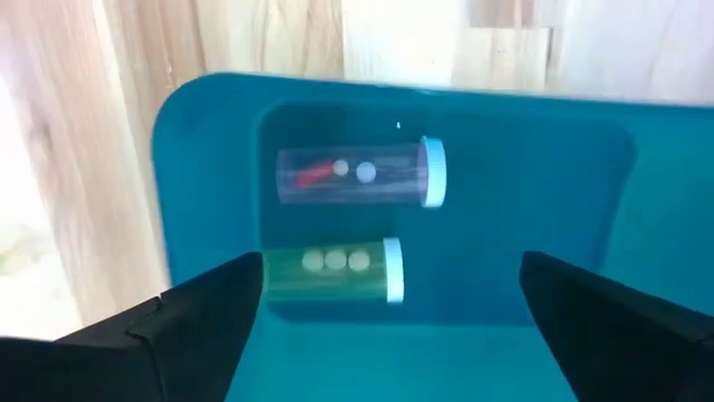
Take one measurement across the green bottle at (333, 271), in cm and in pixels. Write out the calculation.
True size ≈ 2.3 cm
Edge pixels: (333, 246), (333, 299)
Size in pixels = 299 - 246 = 53 px
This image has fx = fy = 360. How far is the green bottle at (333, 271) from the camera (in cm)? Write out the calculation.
Depth = focal length · true size / size in pixels = 360 · 2.3 / 53 = 15.6 cm
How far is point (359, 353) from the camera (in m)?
0.17
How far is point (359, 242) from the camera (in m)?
0.17
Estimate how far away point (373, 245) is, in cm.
15.6
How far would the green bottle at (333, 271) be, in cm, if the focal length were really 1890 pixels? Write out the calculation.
Depth = focal length · true size / size in pixels = 1890 · 2.3 / 53 = 82.0 cm
